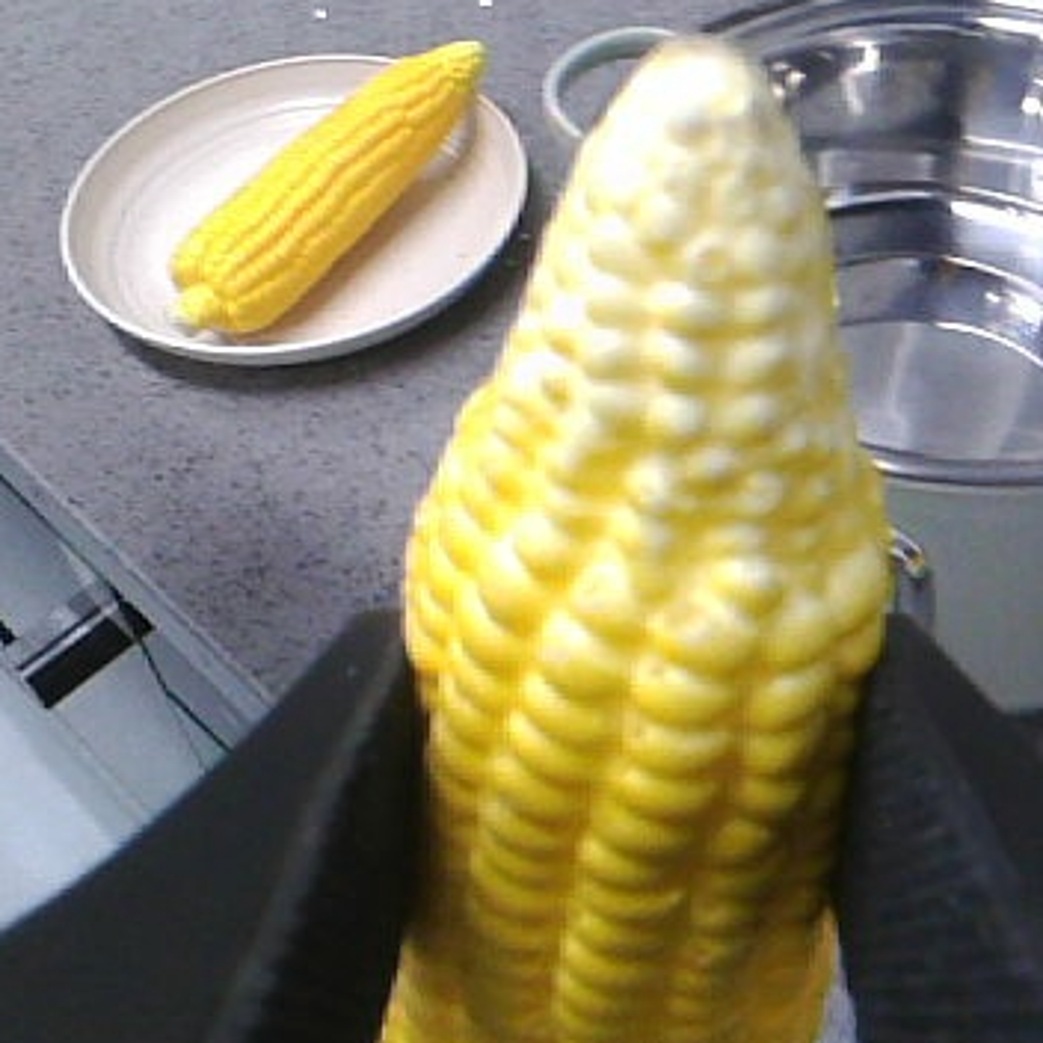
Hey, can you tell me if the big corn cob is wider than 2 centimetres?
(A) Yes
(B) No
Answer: (A) Yes
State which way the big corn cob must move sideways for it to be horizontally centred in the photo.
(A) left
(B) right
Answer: (B) right
